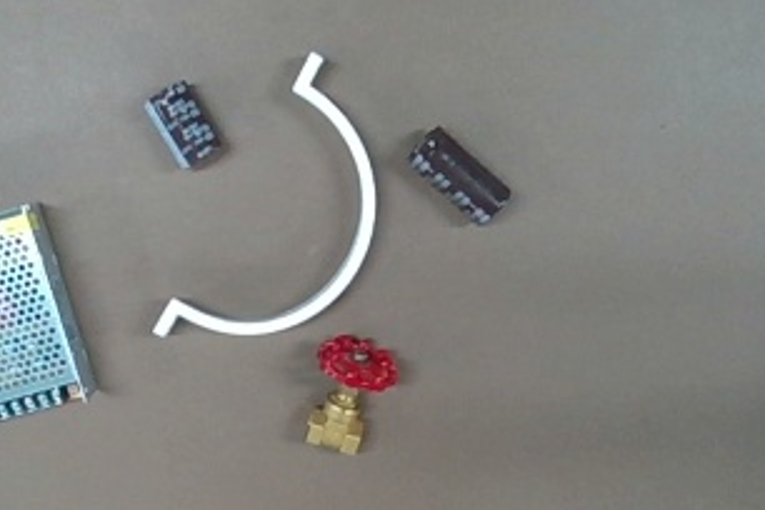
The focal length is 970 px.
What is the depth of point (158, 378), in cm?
64.8
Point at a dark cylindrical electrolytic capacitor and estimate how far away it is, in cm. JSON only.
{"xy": [458, 176], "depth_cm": 58.9}
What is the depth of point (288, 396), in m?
0.65
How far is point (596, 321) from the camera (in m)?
0.62
